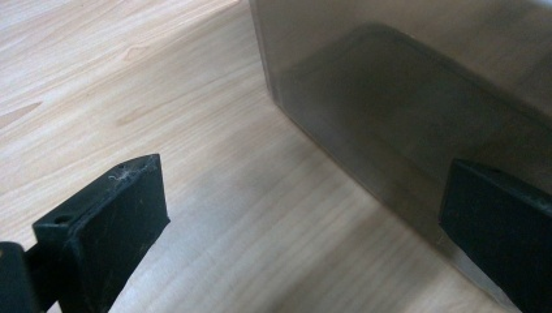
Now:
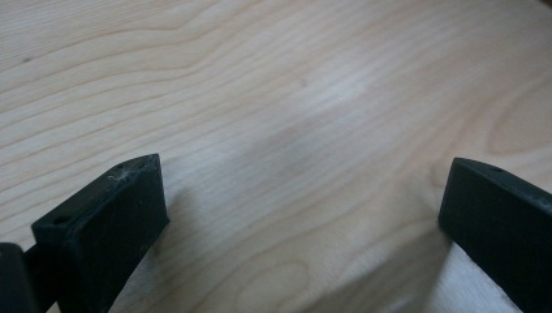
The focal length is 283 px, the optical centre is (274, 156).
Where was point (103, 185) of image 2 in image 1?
on the gripper
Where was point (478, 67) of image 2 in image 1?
out of view
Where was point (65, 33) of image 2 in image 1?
out of view
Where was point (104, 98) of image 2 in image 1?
out of view
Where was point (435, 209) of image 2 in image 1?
moved
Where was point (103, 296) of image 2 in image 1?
on the gripper
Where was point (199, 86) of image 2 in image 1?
out of view
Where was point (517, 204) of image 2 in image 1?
on the gripper
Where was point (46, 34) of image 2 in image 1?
out of view
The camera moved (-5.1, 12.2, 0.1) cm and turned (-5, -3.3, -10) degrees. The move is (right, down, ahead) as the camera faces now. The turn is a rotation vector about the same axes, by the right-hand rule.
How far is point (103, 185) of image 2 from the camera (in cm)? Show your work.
In image 1: it moves with the camera, so can't triangulate
Estimated depth: about 6.6 cm
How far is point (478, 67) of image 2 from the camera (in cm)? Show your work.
In image 1: out of view, so can't triangulate
Estimated depth: about 12.5 cm
